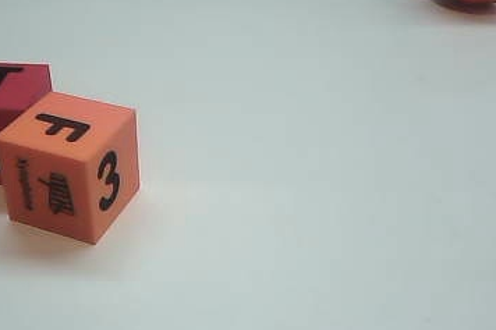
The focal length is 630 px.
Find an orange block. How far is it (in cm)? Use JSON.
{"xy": [68, 155], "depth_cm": 28.7}
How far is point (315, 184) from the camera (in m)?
0.35
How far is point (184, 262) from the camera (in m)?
0.30
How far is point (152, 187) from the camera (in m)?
0.35
